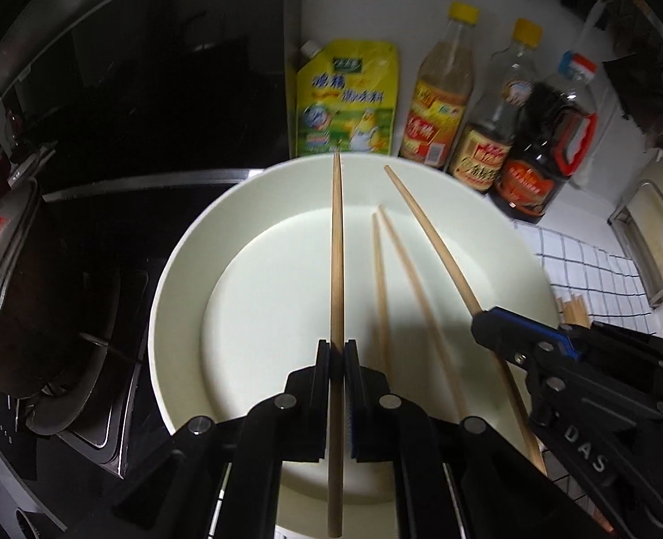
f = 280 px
Prompt: Does the surface at x=489, y=324 appear deeper in the image than the surface at x=265, y=71?
Response: No.

Prompt: Estimate depth: the surface at x=374, y=384. (Unit: mm) Digits only.
Response: 91

Prompt: What is the distance between the camera and the surface at x=256, y=177? (Unit: mm) Digits only.
Response: 212

Prompt: how far between the surface at x=265, y=71 and the surface at x=256, y=177
(Unit: mm) Digits only.
Response: 127

Prompt: Is the surface at x=138, y=348 further back in the scene than the surface at x=146, y=264?
Response: No.

Prompt: Find the distance between the surface at x=133, y=294 and the camera. (Unit: mm) Digits only.
Response: 231

